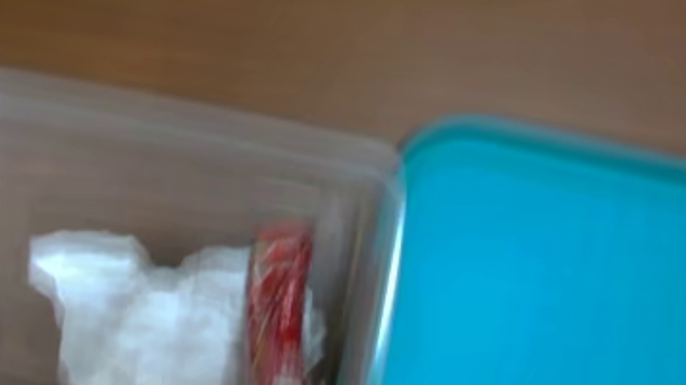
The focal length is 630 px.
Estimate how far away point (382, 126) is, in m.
0.403
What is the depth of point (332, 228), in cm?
39.4
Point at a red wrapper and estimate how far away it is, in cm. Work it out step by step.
Position in the image: (282, 241)
Endpoints: (244, 340), (302, 344)
Size in pixels = √((302 - 244)² + (344 - 340)²) = 58 px
Actual size ≈ 3.3 cm
Depth = focal length × actual size / size in pixels = 630 × 3.3 / 58 = 35.8 cm
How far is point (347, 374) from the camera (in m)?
0.323
